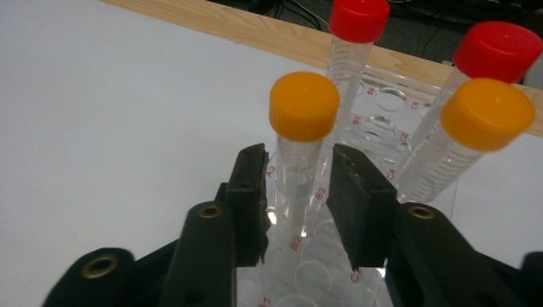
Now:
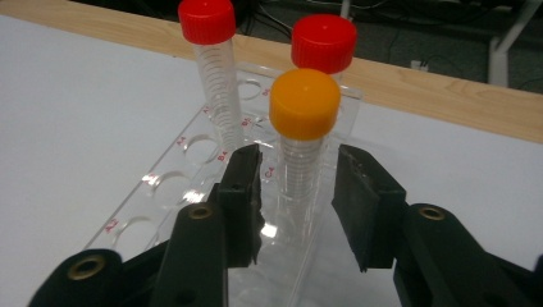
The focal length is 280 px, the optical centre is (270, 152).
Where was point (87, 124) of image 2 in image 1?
[156, 105]
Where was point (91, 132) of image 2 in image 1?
[161, 113]
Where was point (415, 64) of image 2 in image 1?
[445, 63]
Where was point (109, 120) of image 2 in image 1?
[177, 103]
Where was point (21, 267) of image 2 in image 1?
[110, 240]
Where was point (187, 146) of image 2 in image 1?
hidden
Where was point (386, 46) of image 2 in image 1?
[416, 44]
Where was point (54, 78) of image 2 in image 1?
[119, 56]
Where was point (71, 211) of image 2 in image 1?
[150, 190]
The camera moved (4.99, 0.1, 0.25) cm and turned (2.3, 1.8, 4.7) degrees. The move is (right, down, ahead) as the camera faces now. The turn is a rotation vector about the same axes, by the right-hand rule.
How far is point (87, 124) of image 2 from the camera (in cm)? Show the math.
Same point in image 1: (156, 105)
Lens distortion: small
Without the rotation = (156, 105) rotated by (-2.3, -1.8, -4.7) degrees = (143, 126)
Parallax in x = 143 − 87 = 56 px
Pixels from centre = 143 − 270 = -127 px
Depth = (focal length × move right − pixels from centre × move ahead) ÷ parallax = (280 × 4.99 − (-127) × 0.25) ÷ 56 = (1397.2 − (-31.75)) ÷ 56 = 1428.95 ÷ 56 = 25.5 cm
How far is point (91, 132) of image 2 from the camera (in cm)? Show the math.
Same point in image 1: (161, 113)
Lens distortion: small
Without the rotation = (161, 113) rotated by (-2.3, -1.8, -4.7) degrees = (149, 133)
Parallax in x = 149 − 91 = 58 px
Pixels from centre = 149 − 270 = -121 px
Depth = (focal length × move right − pixels from centre × move ahead) ÷ parallax = (280 × 4.99 − (-121) × 0.25) ÷ 58 = (1397.2 − (-30.25)) ÷ 58 = 1427.45 ÷ 58 = 24.6 cm
